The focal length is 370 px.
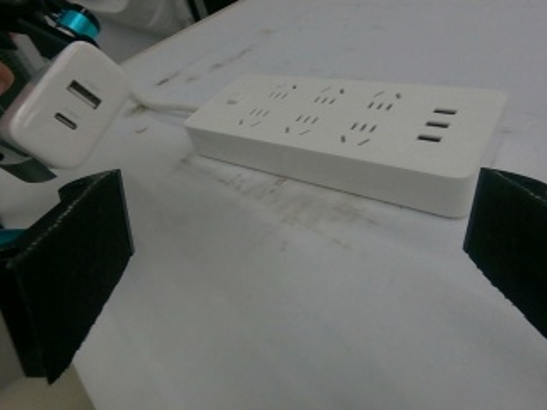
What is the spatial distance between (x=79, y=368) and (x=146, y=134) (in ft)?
0.78

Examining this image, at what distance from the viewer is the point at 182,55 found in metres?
0.52

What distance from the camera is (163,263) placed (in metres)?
0.23

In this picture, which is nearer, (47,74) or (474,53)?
(47,74)

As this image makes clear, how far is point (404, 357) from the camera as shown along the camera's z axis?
0.16 m

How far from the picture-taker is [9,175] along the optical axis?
38.1 centimetres

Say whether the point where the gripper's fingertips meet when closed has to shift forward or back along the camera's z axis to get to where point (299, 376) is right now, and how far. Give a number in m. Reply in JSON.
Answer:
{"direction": "forward", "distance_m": 0.050}

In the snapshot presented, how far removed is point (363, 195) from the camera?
230mm

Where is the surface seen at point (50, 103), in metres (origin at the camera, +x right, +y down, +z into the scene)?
(-0.081, -0.037, 0.133)

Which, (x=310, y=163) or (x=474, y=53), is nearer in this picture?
(x=310, y=163)

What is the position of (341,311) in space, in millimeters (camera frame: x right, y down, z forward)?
(33, 52, 180)

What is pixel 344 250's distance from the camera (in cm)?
20.6

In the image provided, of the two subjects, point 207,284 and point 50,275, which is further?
point 207,284

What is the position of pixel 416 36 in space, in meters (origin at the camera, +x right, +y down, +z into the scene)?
(0.144, -0.171, 0.376)

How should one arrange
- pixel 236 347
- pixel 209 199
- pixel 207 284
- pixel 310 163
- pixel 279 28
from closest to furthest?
pixel 236 347 < pixel 207 284 < pixel 310 163 < pixel 209 199 < pixel 279 28

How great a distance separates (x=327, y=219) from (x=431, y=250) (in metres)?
0.06

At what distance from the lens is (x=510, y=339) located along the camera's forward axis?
0.502 ft

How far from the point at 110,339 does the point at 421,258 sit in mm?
171

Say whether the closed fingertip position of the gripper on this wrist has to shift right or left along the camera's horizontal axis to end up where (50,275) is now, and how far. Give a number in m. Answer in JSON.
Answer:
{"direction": "left", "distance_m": 0.046}

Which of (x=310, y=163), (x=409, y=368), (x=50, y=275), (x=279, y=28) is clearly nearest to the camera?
(x=50, y=275)

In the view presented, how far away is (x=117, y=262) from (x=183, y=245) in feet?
0.51

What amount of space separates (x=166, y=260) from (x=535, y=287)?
0.653ft

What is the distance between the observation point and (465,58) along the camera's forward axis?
321 millimetres

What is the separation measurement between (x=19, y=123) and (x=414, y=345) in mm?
177

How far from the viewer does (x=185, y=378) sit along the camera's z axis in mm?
174

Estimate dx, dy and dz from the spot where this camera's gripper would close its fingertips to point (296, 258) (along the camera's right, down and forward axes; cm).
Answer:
(0.6, 2.4, 9.7)

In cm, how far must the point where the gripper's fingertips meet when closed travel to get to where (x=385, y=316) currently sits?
8.8
